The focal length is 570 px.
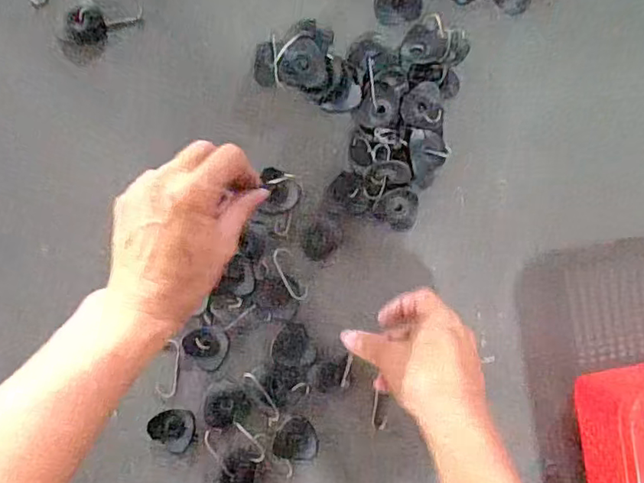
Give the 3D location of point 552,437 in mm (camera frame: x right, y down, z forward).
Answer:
(189, 161, 469)

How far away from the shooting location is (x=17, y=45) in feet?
1.413

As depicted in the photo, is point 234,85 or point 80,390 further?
point 234,85

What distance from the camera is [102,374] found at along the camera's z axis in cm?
28.6

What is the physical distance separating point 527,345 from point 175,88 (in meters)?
0.348

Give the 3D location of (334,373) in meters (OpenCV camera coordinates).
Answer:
(0.010, 0.103, 0.447)

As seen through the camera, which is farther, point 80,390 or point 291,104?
point 291,104

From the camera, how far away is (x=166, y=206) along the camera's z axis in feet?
1.021

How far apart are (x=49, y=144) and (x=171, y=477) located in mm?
272

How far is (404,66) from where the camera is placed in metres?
0.444

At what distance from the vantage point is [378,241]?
17.75 inches

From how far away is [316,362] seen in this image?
1.470 ft

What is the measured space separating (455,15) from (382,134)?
0.112 m

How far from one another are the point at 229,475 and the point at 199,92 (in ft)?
0.980

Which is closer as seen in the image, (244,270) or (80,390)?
(80,390)

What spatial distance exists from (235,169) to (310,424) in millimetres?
219

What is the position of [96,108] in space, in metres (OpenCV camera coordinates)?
(-0.172, -0.101, 0.437)

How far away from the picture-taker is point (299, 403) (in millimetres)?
448

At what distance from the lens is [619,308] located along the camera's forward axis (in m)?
0.478

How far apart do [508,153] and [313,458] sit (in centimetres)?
29.0

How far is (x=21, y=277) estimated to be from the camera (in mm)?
432
